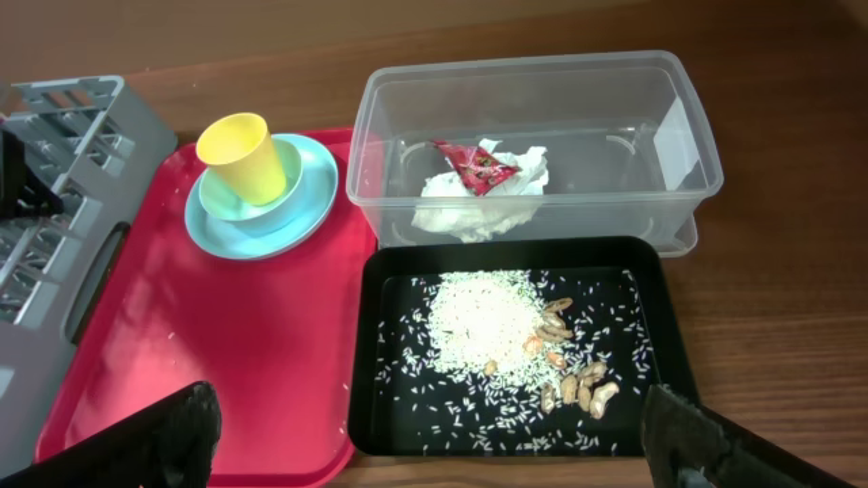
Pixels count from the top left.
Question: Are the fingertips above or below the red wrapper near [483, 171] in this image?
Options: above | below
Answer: below

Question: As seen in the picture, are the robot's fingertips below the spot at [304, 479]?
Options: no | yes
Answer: no

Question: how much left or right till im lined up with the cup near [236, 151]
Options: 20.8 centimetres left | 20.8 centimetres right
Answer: 20.8 centimetres left

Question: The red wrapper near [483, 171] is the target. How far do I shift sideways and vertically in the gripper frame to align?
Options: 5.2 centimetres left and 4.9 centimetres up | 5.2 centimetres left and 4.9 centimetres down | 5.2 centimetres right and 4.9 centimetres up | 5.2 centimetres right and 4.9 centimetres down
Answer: 5.2 centimetres right and 4.9 centimetres down

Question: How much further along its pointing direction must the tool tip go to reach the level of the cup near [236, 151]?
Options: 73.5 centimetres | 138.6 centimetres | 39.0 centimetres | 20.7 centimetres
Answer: 39.0 centimetres

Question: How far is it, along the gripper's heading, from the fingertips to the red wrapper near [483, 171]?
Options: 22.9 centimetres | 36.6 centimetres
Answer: 36.6 centimetres

